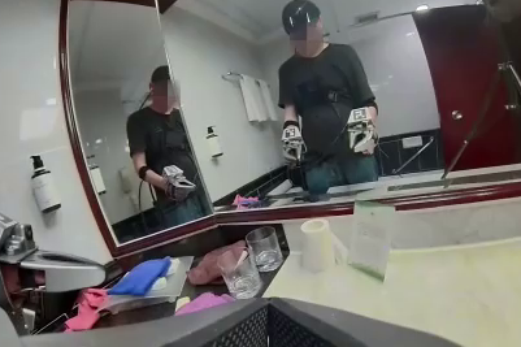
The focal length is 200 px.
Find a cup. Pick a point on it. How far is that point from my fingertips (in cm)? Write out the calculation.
Where the fingertips would meet: pixel (259, 291), depth: about 10.7 cm
Cup: pixel (233, 270), depth: about 39.0 cm
Forward = object depth - fingertip depth = 39.0 - 10.7 = 28.3 cm
Right of the fingertips: about -7.3 cm
Down from the fingertips: about 9.5 cm
Distance = sqrt(forward^2 + right^2 + down^2) = sqrt(28.3^2 + (-7.3)^2 + 9.5^2) = 30.7 cm
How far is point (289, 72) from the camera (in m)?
0.956
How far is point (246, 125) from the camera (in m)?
1.366
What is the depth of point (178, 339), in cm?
5.7
